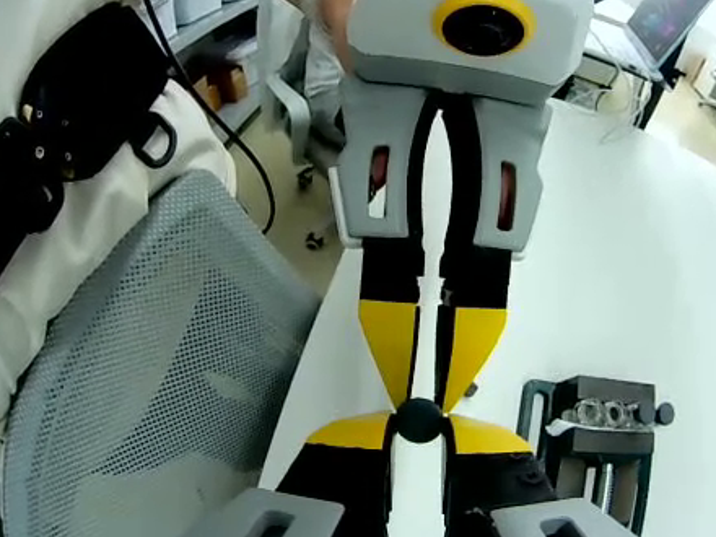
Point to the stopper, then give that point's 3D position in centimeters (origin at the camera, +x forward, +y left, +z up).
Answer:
(419, 419), at (11.9, -2.1, -5.7)

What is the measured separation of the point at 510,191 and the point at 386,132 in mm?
52

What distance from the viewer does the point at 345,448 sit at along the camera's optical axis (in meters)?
0.084

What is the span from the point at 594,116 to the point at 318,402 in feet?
2.038

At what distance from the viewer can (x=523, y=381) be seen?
25.2cm

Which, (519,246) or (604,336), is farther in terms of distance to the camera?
(604,336)

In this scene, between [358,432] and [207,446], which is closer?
[358,432]

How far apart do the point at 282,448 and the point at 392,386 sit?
0.537 ft

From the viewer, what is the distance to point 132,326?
19.2cm

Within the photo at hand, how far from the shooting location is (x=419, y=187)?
12.6cm

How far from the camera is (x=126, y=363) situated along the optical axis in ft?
0.617

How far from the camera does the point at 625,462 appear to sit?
173mm

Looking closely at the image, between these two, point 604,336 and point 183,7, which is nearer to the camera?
point 604,336

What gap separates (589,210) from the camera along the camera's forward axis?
346mm

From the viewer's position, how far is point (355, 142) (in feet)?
0.394

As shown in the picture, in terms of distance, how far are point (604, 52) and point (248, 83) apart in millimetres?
1679

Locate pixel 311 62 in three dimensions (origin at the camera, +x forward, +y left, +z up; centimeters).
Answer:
(85.2, 15.2, 57.8)

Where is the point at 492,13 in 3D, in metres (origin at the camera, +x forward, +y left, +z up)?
(0.065, -0.032, 0.065)
